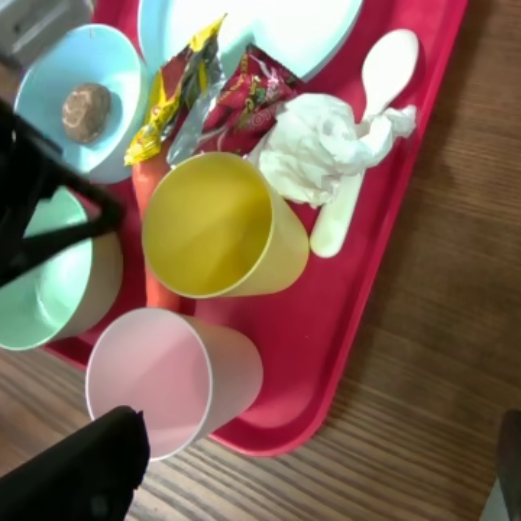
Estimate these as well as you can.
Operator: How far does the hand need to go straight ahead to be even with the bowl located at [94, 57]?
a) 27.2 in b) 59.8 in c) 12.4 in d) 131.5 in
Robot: c) 12.4 in
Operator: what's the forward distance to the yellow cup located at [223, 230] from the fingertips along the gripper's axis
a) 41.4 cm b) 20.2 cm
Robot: b) 20.2 cm
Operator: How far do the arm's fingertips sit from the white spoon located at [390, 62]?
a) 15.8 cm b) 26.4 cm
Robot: b) 26.4 cm
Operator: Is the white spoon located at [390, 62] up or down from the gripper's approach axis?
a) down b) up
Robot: b) up
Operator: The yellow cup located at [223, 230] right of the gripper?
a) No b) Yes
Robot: a) No
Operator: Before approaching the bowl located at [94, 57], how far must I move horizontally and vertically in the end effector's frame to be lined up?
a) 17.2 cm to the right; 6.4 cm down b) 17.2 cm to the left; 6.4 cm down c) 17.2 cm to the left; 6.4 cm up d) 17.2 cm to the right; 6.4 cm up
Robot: c) 17.2 cm to the left; 6.4 cm up
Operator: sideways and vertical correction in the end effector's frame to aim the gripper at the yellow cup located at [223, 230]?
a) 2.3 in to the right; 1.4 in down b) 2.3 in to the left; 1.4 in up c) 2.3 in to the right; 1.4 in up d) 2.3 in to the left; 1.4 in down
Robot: d) 2.3 in to the left; 1.4 in down
